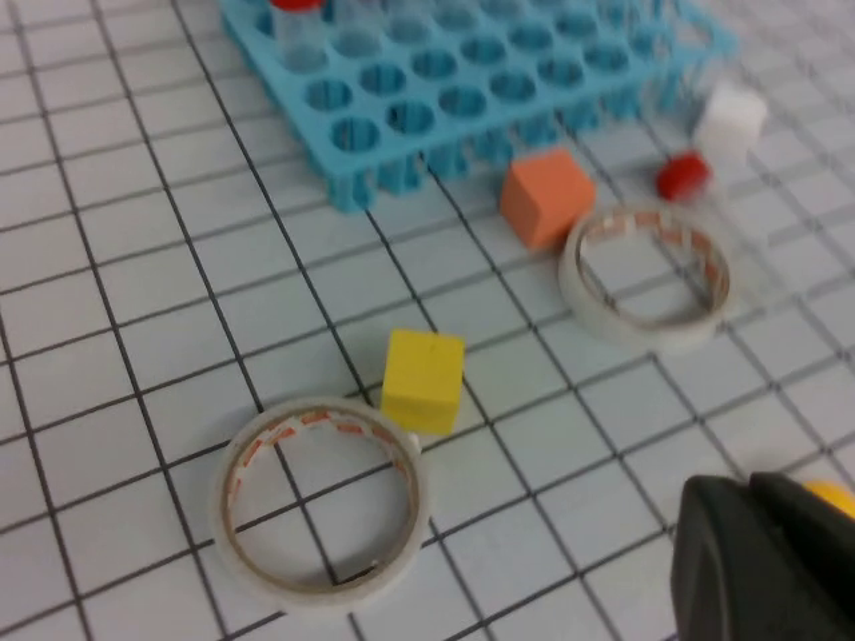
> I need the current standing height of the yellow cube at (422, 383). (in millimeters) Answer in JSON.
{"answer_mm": 36}
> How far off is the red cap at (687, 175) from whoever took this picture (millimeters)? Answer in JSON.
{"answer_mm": 474}
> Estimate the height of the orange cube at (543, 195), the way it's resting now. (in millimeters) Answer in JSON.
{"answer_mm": 35}
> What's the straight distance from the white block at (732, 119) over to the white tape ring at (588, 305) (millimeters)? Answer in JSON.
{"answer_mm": 165}
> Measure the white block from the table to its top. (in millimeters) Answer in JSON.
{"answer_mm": 27}
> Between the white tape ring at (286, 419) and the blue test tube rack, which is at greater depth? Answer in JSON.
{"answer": "blue test tube rack"}
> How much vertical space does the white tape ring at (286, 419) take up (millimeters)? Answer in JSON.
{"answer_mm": 18}
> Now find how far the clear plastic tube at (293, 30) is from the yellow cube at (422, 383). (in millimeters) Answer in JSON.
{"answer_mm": 202}
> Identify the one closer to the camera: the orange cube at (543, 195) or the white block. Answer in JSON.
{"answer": "orange cube"}
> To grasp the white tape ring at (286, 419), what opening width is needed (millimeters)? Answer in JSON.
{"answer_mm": 88}
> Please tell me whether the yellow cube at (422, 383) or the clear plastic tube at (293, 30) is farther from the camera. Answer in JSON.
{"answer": "clear plastic tube"}
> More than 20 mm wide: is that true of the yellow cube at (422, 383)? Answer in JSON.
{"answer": true}
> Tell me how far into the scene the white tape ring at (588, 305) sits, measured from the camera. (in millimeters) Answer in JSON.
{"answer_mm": 427}
